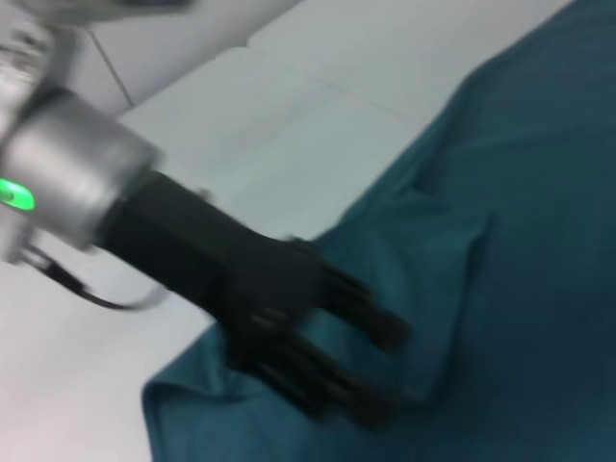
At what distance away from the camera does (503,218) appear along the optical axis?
463 millimetres

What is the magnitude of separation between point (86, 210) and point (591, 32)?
1.755 feet

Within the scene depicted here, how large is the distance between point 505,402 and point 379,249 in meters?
0.158

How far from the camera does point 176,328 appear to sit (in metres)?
0.487

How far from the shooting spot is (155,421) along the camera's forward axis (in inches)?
16.74

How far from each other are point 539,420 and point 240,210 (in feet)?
1.080

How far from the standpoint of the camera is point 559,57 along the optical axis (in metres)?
0.585

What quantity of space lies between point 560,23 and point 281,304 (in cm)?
50.0

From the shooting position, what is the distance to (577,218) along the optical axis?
0.442 meters

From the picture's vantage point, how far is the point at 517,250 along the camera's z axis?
0.438 meters

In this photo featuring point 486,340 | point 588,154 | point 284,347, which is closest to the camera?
point 284,347

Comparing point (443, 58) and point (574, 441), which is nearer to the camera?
point (574, 441)

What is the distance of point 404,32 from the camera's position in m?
0.709

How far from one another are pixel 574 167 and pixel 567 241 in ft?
0.260

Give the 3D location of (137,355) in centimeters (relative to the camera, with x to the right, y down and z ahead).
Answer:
(-14.4, 10.0, 47.8)

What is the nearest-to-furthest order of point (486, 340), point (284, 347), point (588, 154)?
point (284, 347) < point (486, 340) < point (588, 154)

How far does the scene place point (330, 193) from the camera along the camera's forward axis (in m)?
0.548

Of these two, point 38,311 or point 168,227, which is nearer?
point 168,227

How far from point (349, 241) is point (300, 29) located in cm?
41.2

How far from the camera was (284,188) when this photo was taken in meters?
0.573

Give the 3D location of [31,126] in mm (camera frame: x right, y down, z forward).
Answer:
(-137, -51, 286)

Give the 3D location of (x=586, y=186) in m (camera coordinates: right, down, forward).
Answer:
(0.213, -0.036, 0.460)

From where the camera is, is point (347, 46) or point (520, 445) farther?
point (347, 46)
